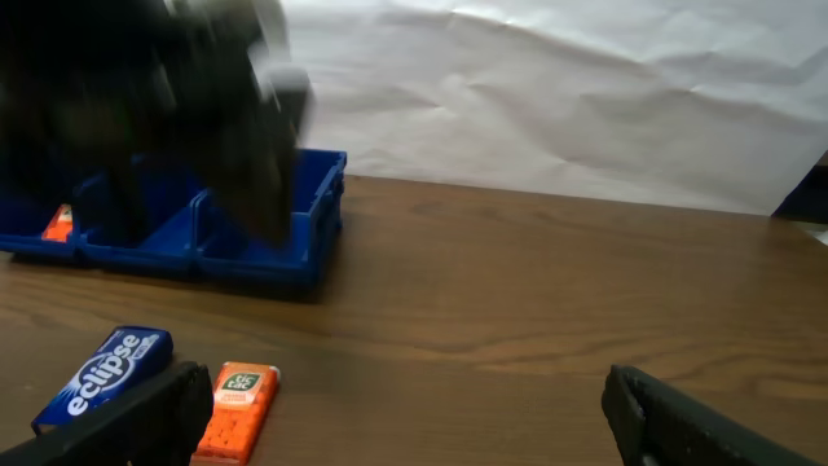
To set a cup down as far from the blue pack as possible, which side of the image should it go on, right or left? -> right
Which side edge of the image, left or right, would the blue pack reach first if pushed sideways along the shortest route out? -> left
